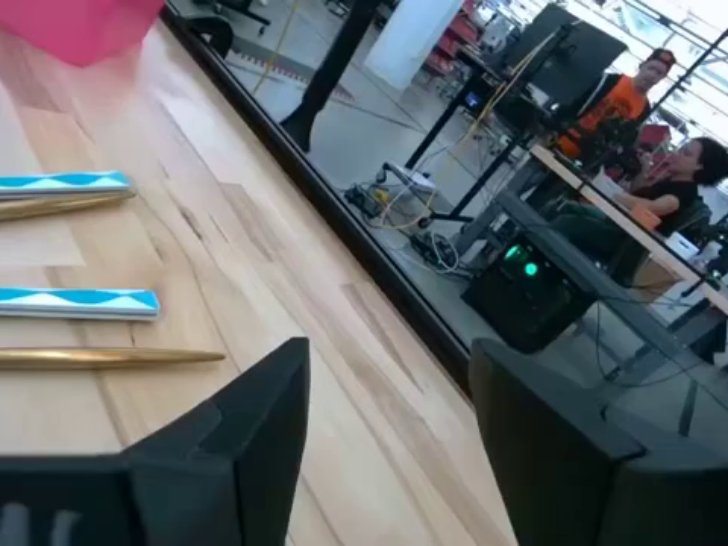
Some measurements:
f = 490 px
distance camera to the blue-patterned handle located at column 23, row 302 (millimeters) ... 208
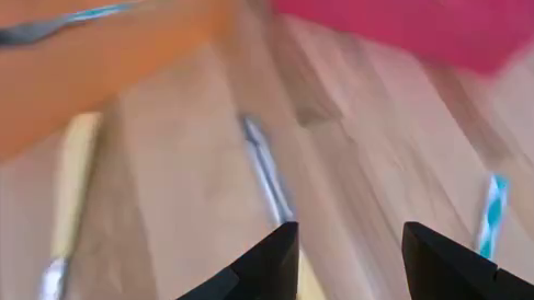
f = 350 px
distance camera to the yellow knife handle located at column 83, row 129 (millimeters) ... 260
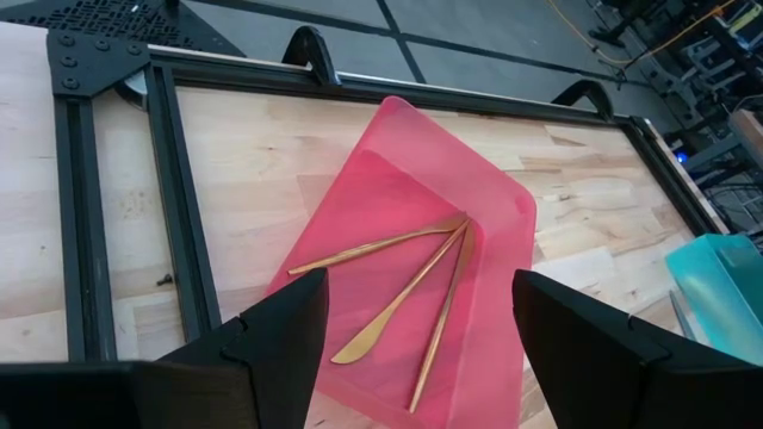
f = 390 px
distance camera to the gold utensil located at column 361, row 343 (millimeters) ... 290
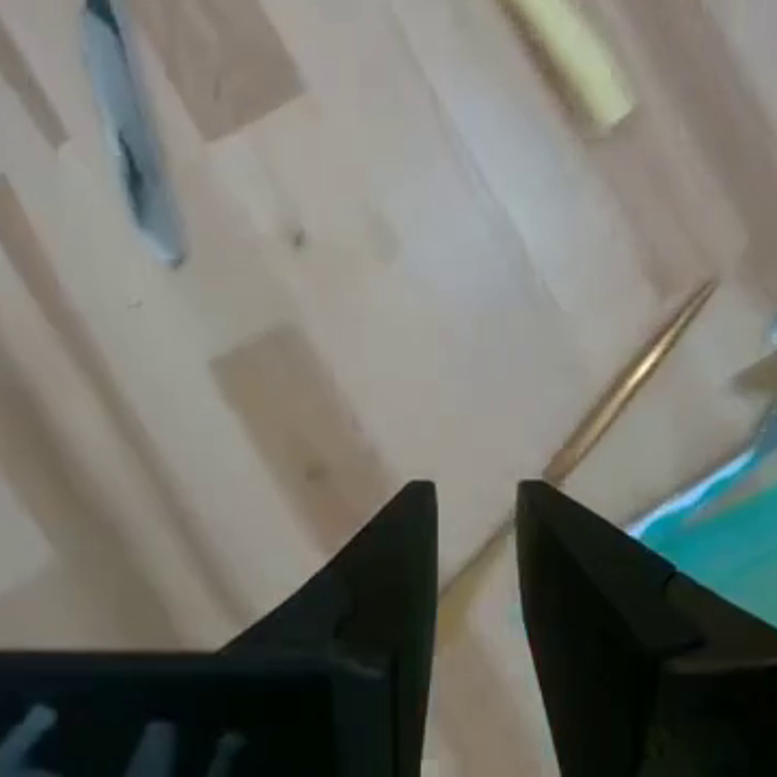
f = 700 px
distance camera to the shiny knife located at column 132, row 139 (millimeters) ... 261
